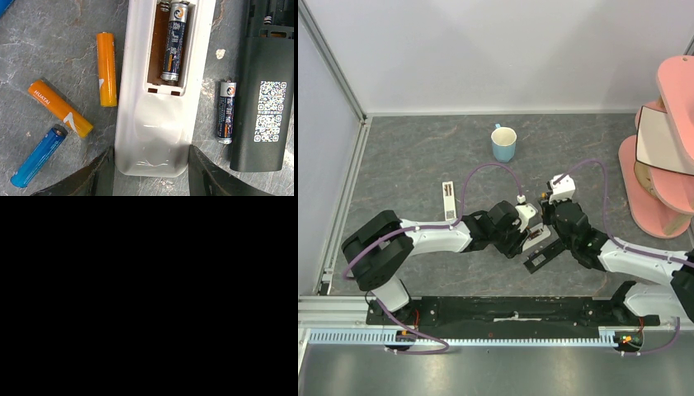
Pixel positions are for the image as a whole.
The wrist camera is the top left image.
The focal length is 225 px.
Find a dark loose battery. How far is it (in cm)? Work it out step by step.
Position in the image: (226, 112)
Endpoints: (223, 143), (228, 82)
Apparent size = sqrt((228 - 223)^2 + (143 - 82)^2) = 61 px
Real size: about 4.1 cm
Distance from the camera = focal length * real size / apparent size = 225 * 4.1 / 61 = 15.1 cm
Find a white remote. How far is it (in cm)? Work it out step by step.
Position in the image: (157, 100)
Endpoints: (121, 75), (201, 83)
Apparent size = sqrt((201 - 121)^2 + (83 - 75)^2) = 80 px
Real size: about 4.7 cm
Distance from the camera = focal length * real size / apparent size = 225 * 4.7 / 80 = 13.2 cm
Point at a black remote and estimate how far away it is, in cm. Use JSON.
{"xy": [266, 89], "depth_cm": 14.4}
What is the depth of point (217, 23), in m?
0.15
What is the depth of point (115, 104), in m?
0.14
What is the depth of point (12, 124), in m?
0.14
